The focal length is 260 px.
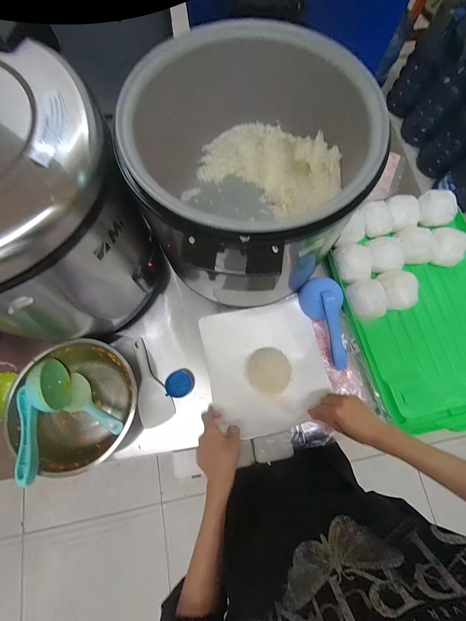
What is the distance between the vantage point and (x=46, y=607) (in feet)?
3.822

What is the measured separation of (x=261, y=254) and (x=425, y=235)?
521 mm

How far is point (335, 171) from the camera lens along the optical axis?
43.9 centimetres

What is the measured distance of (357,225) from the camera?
579 mm

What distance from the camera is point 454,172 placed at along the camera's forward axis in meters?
1.563

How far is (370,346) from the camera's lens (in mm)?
568

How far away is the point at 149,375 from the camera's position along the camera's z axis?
21.67 inches

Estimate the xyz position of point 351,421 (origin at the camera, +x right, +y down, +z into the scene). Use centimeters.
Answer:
(19.3, 18.1, 41.8)

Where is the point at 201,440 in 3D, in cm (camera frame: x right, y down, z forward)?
(-5.6, 22.9, 45.0)

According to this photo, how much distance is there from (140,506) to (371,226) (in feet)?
4.938

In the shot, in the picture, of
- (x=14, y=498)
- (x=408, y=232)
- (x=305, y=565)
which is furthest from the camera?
(x=14, y=498)

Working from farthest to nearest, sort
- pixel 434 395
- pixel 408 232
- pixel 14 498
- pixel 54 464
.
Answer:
pixel 14 498 → pixel 408 232 → pixel 434 395 → pixel 54 464

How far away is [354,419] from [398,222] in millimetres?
482

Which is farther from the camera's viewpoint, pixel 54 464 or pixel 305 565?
pixel 54 464

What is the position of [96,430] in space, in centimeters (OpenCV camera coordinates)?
(-28.6, 25.2, 53.8)

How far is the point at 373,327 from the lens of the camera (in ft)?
1.904

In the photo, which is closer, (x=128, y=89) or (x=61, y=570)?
(x=128, y=89)

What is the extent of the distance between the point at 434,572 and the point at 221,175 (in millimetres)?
664

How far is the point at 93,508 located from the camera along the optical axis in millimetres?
1208

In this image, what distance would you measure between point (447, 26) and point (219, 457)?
2.444 m

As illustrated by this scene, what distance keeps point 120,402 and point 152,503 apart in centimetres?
101.8

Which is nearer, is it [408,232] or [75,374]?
[75,374]

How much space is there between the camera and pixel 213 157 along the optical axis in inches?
21.94
